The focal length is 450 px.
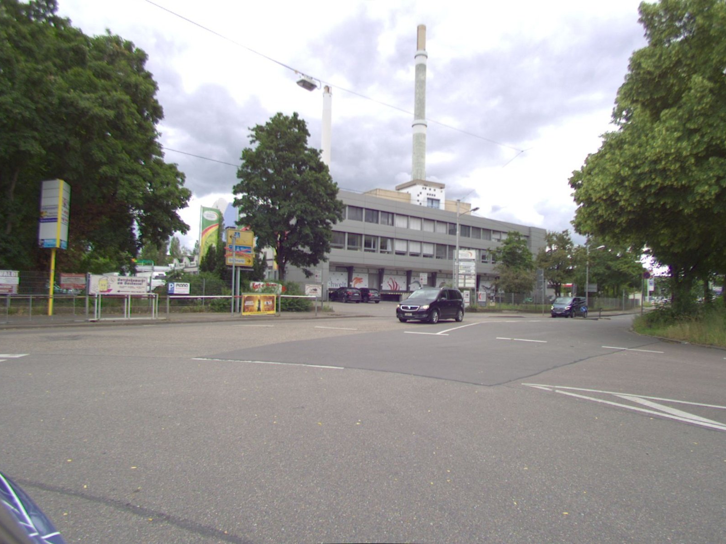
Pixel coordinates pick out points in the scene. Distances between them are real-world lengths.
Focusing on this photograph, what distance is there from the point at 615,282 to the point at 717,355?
63.8 metres

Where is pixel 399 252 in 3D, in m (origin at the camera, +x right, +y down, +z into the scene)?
(4.73, -2.44, 57.74)

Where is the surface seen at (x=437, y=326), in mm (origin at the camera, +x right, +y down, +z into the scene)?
(3039, 2170, 18513)

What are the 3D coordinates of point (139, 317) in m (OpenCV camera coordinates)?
(-9.16, 1.81, 18.74)

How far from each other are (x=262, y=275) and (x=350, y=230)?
2795 cm

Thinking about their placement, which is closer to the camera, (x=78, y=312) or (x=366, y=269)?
(x=78, y=312)

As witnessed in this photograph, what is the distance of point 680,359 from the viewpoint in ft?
33.8

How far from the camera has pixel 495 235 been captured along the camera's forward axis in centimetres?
6967

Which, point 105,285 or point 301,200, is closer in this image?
point 105,285

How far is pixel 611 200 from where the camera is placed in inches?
606

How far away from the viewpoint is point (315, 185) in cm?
2580

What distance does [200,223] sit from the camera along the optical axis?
3708cm

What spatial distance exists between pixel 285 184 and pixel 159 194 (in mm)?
7349

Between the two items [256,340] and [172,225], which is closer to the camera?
[256,340]

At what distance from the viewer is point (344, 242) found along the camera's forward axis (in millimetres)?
52738

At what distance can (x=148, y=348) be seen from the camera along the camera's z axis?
385 inches

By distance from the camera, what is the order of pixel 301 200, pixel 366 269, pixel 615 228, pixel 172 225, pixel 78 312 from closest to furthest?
pixel 615 228
pixel 78 312
pixel 172 225
pixel 301 200
pixel 366 269

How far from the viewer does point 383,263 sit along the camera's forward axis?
55.7 metres

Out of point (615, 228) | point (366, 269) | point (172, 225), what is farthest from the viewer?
point (366, 269)

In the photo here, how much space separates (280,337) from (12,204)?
13043mm

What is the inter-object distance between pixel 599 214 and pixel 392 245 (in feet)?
133

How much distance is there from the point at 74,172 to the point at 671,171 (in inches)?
872

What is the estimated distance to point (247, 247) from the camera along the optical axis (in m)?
23.3
